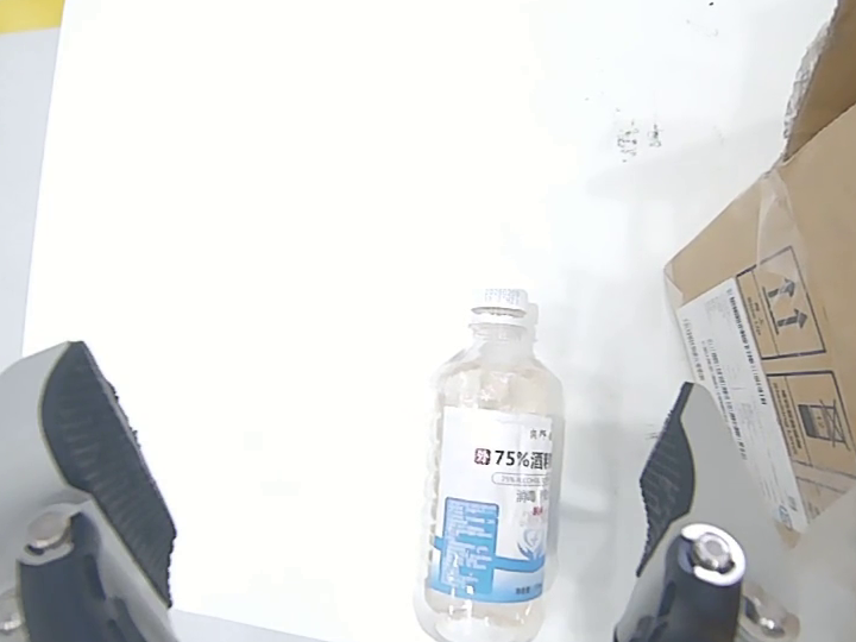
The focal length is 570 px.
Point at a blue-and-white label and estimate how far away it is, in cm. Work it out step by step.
Pixel: (496, 458)
Opposite edges: (484, 602), (500, 411)
Size in pixels = √((500 − 484)² + (602 − 411)²) = 192 px
Physical size ≈ 9.0 cm
Depth = focal length × physical size ÷ size in pixels = 570 × 9.0 ÷ 192 = 26.7 cm
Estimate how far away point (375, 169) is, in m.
0.355
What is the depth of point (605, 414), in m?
0.319
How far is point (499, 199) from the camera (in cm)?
33.7
